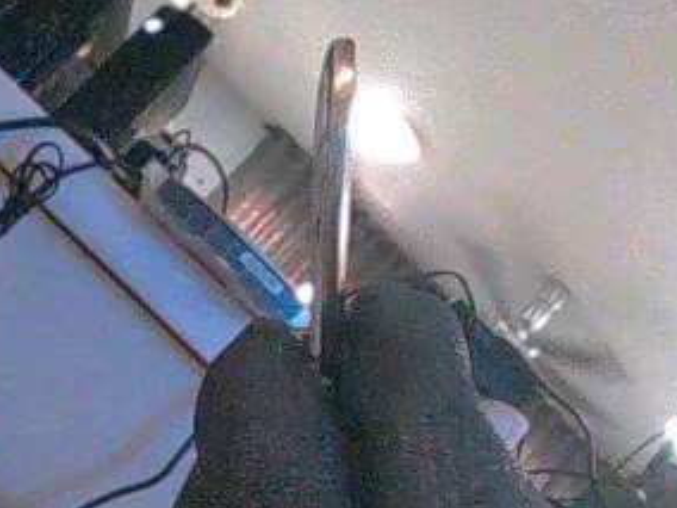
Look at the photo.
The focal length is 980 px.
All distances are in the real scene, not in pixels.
Question: Tell me how far it is between the point at (110, 440) and the point at (51, 268).
Answer: approximately 10.0 cm

Question: Tell me how far it is between the point at (117, 194) and the point at (103, 182).
Answer: approximately 1.0 cm

Question: Tell me how far it is between the point at (10, 413) and the point at (487, 475).
Answer: approximately 47.8 cm

